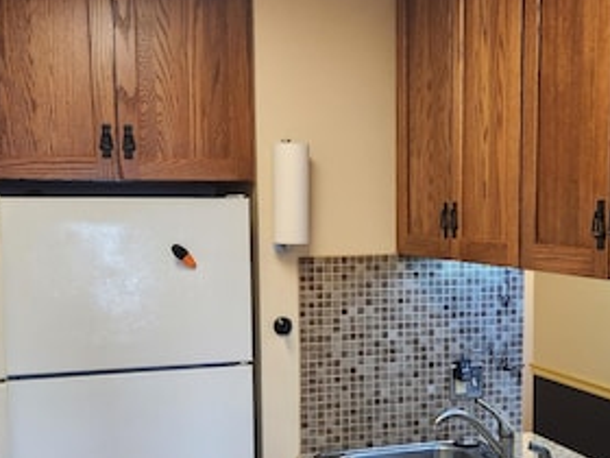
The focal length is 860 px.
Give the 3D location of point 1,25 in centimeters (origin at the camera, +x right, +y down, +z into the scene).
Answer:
(-84, -56, 249)

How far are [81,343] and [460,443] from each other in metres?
1.23

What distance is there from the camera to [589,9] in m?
1.82

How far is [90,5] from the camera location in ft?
8.36

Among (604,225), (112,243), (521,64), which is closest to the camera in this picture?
(604,225)

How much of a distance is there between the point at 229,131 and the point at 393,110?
54 centimetres

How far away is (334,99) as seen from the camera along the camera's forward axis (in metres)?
2.74

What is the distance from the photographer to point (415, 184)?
2685 millimetres

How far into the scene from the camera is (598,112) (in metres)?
1.78

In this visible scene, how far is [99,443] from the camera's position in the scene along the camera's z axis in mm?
2459

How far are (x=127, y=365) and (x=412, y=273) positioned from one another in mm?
955

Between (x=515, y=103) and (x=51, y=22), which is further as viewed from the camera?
(x=51, y=22)

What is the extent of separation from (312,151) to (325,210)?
7.4 inches

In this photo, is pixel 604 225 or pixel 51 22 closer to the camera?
pixel 604 225

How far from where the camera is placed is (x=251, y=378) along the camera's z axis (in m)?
2.59

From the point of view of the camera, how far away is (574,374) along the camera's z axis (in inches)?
146

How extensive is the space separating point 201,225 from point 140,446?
664mm

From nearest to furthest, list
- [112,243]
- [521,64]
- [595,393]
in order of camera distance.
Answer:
[521,64] → [112,243] → [595,393]

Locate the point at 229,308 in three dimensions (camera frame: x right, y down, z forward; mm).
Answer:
(-222, 238, 2556)

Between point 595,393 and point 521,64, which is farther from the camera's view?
point 595,393

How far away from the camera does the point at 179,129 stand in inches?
103

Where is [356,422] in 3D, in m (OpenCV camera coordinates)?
(0.17, 0.63, 2.76)

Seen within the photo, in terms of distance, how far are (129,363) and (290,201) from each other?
0.67m
